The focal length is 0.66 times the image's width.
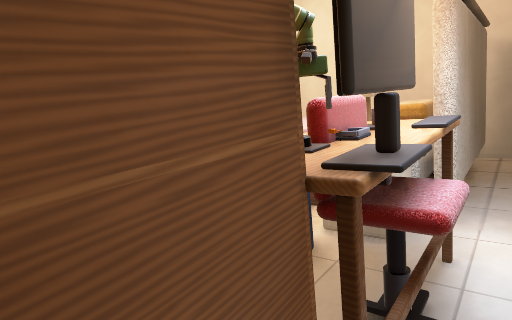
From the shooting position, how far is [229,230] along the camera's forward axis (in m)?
0.547

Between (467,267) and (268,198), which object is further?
(467,267)

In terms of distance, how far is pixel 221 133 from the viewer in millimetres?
526

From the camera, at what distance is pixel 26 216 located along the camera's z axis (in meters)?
0.321

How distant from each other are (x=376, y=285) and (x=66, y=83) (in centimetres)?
162.5

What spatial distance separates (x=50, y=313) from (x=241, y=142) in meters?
0.340

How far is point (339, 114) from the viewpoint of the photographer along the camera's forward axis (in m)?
1.249

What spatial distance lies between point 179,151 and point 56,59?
0.179 m

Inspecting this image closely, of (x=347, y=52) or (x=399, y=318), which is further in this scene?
(x=399, y=318)

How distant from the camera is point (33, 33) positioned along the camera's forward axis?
322mm

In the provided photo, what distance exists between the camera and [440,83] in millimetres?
2097

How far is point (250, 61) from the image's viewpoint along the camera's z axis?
0.577 meters

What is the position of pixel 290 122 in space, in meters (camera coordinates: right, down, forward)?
(0.069, -0.075, 0.681)

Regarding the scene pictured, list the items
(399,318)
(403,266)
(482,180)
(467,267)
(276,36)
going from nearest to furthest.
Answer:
(276,36) < (399,318) < (403,266) < (467,267) < (482,180)

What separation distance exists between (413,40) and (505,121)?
379.7cm

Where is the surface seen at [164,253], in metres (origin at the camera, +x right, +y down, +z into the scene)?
(-0.120, 0.122, 0.448)

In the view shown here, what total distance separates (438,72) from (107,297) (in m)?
2.248

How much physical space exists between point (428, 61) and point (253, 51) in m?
4.332

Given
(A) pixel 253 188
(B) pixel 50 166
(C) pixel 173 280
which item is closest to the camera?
(B) pixel 50 166

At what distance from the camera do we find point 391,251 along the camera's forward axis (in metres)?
1.285

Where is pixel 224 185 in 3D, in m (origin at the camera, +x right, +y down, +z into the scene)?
(-0.049, 0.040, 0.535)

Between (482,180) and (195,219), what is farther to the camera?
(482,180)

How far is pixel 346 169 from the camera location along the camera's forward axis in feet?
2.413
